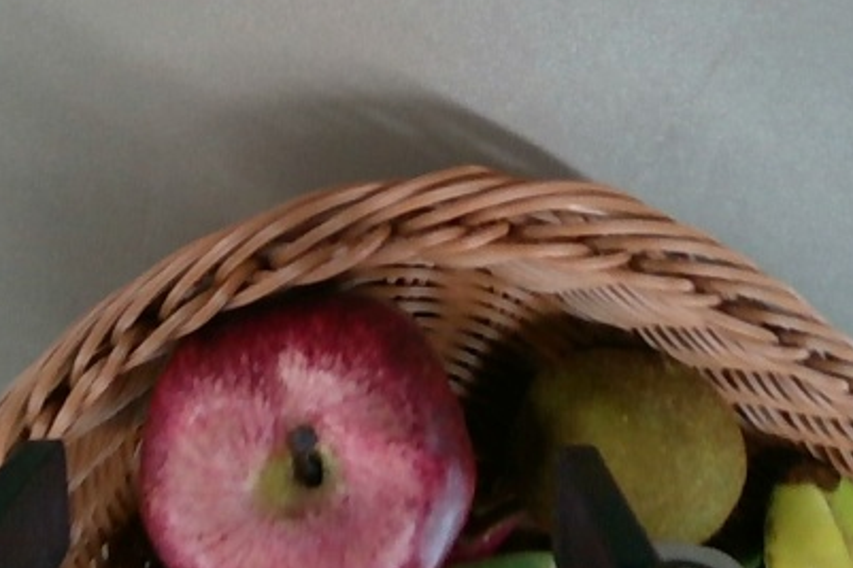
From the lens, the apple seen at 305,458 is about 6.5 in away.
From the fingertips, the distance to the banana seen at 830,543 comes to 6.4 in.
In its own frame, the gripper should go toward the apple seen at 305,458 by 0.0 in left and 0.3 in up.
